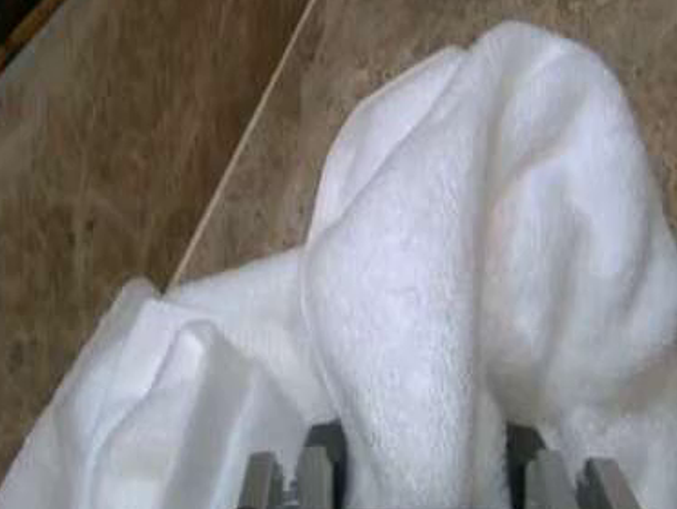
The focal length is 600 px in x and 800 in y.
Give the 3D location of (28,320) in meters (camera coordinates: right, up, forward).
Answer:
(-0.128, -0.020, 0.257)

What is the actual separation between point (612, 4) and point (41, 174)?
34.4cm

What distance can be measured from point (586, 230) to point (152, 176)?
8.64 inches

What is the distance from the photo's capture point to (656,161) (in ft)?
0.984

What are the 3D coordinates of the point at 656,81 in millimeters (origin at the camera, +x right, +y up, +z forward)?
(187, 77, 331)

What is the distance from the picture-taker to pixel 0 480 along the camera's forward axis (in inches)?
9.80

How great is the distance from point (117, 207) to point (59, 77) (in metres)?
0.054

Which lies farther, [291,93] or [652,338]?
[291,93]

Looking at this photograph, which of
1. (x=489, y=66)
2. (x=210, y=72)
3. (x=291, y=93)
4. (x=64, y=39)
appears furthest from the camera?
(x=291, y=93)

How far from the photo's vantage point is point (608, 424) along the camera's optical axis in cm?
20.2

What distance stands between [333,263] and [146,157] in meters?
0.163

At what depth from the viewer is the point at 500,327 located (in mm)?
194

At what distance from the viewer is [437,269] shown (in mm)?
182

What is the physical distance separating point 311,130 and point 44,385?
0.195 meters

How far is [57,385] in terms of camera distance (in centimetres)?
27.1

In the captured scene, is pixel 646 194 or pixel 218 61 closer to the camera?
pixel 646 194

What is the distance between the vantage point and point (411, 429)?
16.5 centimetres

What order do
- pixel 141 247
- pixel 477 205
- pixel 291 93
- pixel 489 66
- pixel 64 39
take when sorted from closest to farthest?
pixel 477 205 < pixel 489 66 < pixel 64 39 < pixel 141 247 < pixel 291 93

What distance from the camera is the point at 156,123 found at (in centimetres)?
32.0

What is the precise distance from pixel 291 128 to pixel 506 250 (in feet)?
0.735

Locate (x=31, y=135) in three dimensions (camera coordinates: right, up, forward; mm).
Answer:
(-126, 37, 255)

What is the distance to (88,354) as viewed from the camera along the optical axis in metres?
0.282
